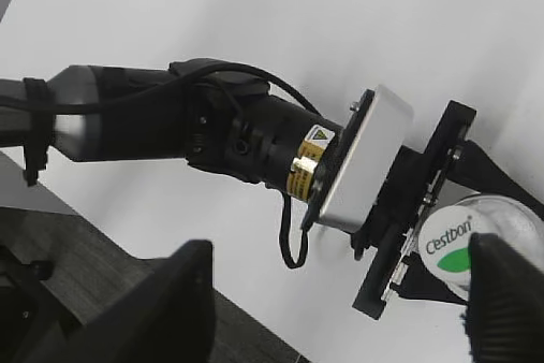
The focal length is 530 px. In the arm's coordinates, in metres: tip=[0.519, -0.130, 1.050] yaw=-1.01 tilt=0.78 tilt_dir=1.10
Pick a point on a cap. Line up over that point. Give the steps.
Cap: pixel (453, 246)
Spot straight below the gripper: (454, 280)
Gap right in the picture: about 0.000 m
Gap up in the picture: about 0.014 m
Picture right, in the arm's axes = (cos(yaw), sin(yaw)) = (cos(-1.01), sin(-1.01)) = (0.532, -0.847)
Picture up, in the arm's axes = (-sin(yaw), cos(yaw)) = (0.847, 0.532)
Move = gap right * picture right + gap up * picture up = 0.000 * (0.532, -0.847) + 0.014 * (0.847, 0.532) = (0.012, 0.007) m
Target = tip + move = (0.519, -0.130) + (0.012, 0.007) = (0.531, -0.123) m
Distance to move = sqrt(0.012^2 + 0.007^2) = 0.014 m
Lined up before the move (within 0.02 m)? 0.014 < 0.02, so yes
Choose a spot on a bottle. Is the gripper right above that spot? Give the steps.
Bottle: pixel (526, 236)
Spot straight below the gripper: (454, 280)
Gap right in the picture: about 0.023 m
Gap up in the picture: about 0.021 m
Picture right, in the arm's axes = (cos(yaw), sin(yaw)) = (cos(-1.01), sin(-1.01)) = (0.532, -0.847)
Picture up, in the arm's axes = (-sin(yaw), cos(yaw)) = (0.847, 0.532)
Move = gap right * picture right + gap up * picture up = 0.023 * (0.532, -0.847) + 0.021 * (0.847, 0.532) = (0.030, -0.008) m
Target = tip + move = (0.519, -0.130) + (0.030, -0.008) = (0.549, -0.138) m
Distance to move = sqrt(0.030^2 + (-0.008)^2) = 0.031 m
Lined up (within 0.02 m)? 0.031 >= 0.02, so no
